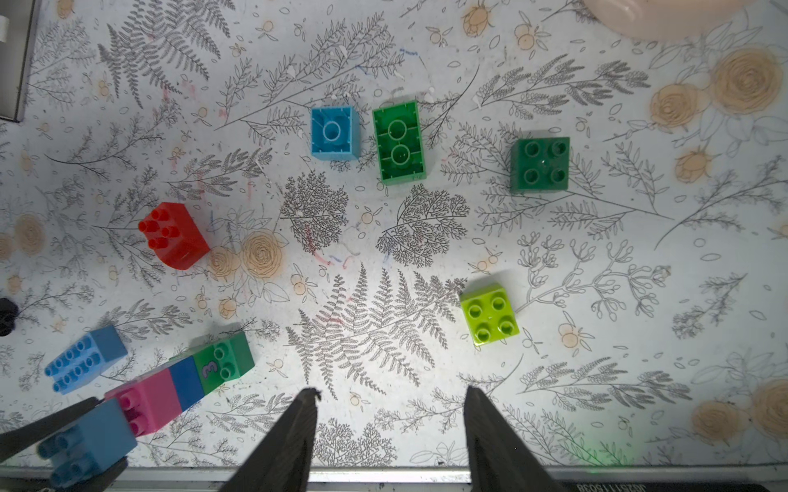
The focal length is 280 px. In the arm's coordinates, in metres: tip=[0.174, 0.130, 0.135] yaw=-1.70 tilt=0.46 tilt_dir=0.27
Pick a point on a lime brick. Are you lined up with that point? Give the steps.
Lime brick: pixel (489, 313)
Spot straight below the gripper: (421, 308)
Error right in the picture ~ 0.049 m
Error up in the picture ~ 0.004 m
Picture right, in the arm's axes = (cos(yaw), sin(yaw)) = (cos(-1.70), sin(-1.70)) = (-0.129, -0.992)
Picture up, in the arm's axes = (-sin(yaw), cos(yaw)) = (0.992, -0.129)
Move = error right * picture right + error up * picture up = 0.049 * (-0.129, -0.992) + 0.004 * (0.992, -0.129) = (-0.002, -0.049) m
Target = tip + move = (0.174, 0.130) + (-0.002, -0.049) = (0.172, 0.081) m
Length of the move = sqrt((-0.002)**2 + (-0.049)**2) = 0.049 m
Lined up (within 0.02 m)? 0.049 >= 0.02, so no
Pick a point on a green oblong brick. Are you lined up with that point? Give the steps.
Green oblong brick: pixel (399, 143)
Spot straight below the gripper: (421, 308)
Error right in the picture ~ -0.015 m
Error up in the picture ~ 0.115 m
Picture right, in the arm's axes = (cos(yaw), sin(yaw)) = (cos(-1.70), sin(-1.70)) = (-0.129, -0.992)
Picture up, in the arm's axes = (-sin(yaw), cos(yaw)) = (0.992, -0.129)
Move = error right * picture right + error up * picture up = -0.015 * (-0.129, -0.992) + 0.115 * (0.992, -0.129) = (0.116, 0.000) m
Target = tip + move = (0.174, 0.130) + (0.116, 0.000) = (0.290, 0.130) m
Length of the move = sqrt(0.116**2 + 0.000**2) = 0.116 m
Lined up (within 0.02 m)? 0.116 >= 0.02, so no
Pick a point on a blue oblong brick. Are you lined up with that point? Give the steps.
Blue oblong brick: pixel (84, 360)
Spot straight below the gripper: (421, 308)
Error right in the picture ~ -0.309 m
Error up in the picture ~ -0.057 m
Picture right, in the arm's axes = (cos(yaw), sin(yaw)) = (cos(-1.70), sin(-1.70)) = (-0.129, -0.992)
Picture up, in the arm's axes = (-sin(yaw), cos(yaw)) = (0.992, -0.129)
Move = error right * picture right + error up * picture up = -0.309 * (-0.129, -0.992) + (-0.057) * (0.992, -0.129) = (-0.017, 0.314) m
Target = tip + move = (0.174, 0.130) + (-0.017, 0.314) = (0.157, 0.444) m
Length of the move = sqrt((-0.017)**2 + 0.314**2) = 0.314 m
Lined up (within 0.02 m)? 0.314 >= 0.02, so no
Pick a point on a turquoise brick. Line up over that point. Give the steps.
Turquoise brick: pixel (335, 131)
Spot straight below the gripper: (421, 308)
Error right in the picture ~ -0.064 m
Error up in the picture ~ 0.126 m
Picture right, in the arm's axes = (cos(yaw), sin(yaw)) = (cos(-1.70), sin(-1.70)) = (-0.129, -0.992)
Picture up, in the arm's axes = (-sin(yaw), cos(yaw)) = (0.992, -0.129)
Move = error right * picture right + error up * picture up = -0.064 * (-0.129, -0.992) + 0.126 * (0.992, -0.129) = (0.133, 0.047) m
Target = tip + move = (0.174, 0.130) + (0.133, 0.047) = (0.307, 0.177) m
Length of the move = sqrt(0.133**2 + 0.047**2) = 0.141 m
Lined up to begin with (within 0.02 m)? 0.141 >= 0.02, so no
